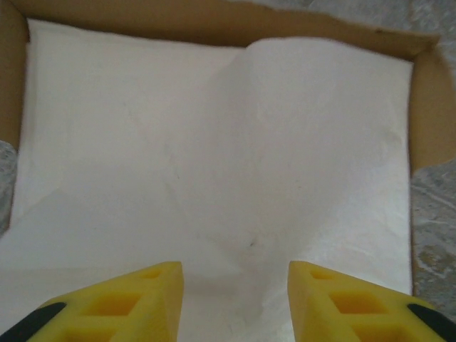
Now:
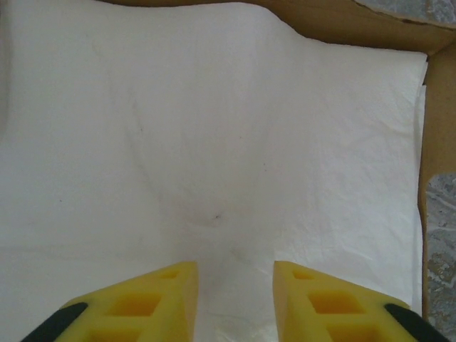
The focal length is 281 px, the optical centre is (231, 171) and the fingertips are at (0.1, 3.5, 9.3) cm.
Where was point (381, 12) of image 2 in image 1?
[357, 25]
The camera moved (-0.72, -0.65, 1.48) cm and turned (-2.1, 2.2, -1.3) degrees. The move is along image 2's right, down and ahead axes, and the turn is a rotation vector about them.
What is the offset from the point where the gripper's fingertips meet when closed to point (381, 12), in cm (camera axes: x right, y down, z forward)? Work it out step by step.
In image 1: (357, 25)
Lens distortion: small
Without the rotation = (357, 25) rotated by (2.1, -2.2, 1.3) degrees = (350, 17)
Disparity in x = 350 − 381 = -31 px
Pixels from centre = 350 − 231 = 119 px
Depth = (focal length × move right − pixels from centre × move ahead) ÷ disparity = (281 × (-0.72) − 119 × 1.48) ÷ (-31) = (-202.32 − 176.12) ÷ (-31) = -378.44 ÷ (-31) = 12.2 cm
Right of the camera = (x − centre x) × depth ÷ focal length = (381 − 231) × 12.2 ÷ 281 = 6.5 cm
Down from the camera = (y − centre y) × depth ÷ focal length = (12 − 171) × 12.2 ÷ 281 = -6.9 cm
Offset = (right, down, depth) − fingertips = (6.5, -6.9, 12.2) − (0.1, 3.5, 9.3) = (6.4, -10.4, 2.9) cm
Between the fingers? no
